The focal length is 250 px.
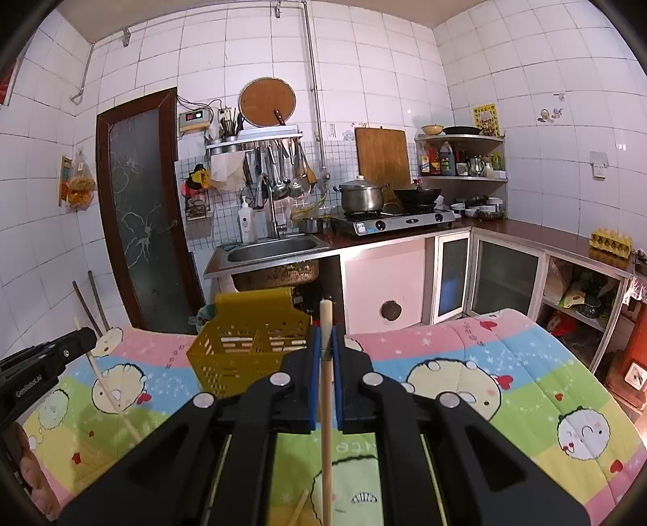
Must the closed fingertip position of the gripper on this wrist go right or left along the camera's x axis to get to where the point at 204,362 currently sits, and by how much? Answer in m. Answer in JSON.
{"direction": "left", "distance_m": 0.143}

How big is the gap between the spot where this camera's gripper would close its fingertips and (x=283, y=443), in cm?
23.2

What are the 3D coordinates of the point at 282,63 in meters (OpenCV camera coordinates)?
(-0.290, -1.386, 1.277)

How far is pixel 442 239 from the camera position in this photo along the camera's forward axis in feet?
4.360

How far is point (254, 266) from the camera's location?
3.326ft

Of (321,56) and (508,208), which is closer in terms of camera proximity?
(321,56)

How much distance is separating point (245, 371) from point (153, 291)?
1.617 metres

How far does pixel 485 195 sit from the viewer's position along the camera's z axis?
1699mm

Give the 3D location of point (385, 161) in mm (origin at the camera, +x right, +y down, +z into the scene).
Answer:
(452, -764, 1680)

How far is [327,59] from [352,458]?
2060mm

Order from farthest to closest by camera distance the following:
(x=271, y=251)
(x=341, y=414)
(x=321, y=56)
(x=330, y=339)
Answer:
1. (x=321, y=56)
2. (x=271, y=251)
3. (x=330, y=339)
4. (x=341, y=414)

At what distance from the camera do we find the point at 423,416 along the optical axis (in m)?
0.064

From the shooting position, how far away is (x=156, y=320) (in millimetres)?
1496

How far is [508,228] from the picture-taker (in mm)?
1261

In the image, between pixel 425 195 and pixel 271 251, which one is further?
pixel 425 195

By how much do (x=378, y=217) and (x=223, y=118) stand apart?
3.650 feet

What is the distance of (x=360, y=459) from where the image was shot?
0.222 m

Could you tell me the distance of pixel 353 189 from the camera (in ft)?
4.281

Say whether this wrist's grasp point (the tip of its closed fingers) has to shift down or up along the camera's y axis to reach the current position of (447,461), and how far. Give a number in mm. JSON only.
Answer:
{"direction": "down", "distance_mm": 16}

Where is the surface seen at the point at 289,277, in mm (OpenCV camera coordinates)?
(-165, 54, 1169)

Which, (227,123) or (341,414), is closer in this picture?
(341,414)

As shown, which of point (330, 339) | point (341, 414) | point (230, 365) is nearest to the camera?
point (341, 414)

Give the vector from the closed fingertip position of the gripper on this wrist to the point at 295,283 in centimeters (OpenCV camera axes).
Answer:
(-13.9, 5.0, 107.0)

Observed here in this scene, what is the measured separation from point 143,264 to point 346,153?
1596mm

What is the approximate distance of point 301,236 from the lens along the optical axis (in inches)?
57.47

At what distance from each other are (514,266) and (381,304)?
2.717 feet
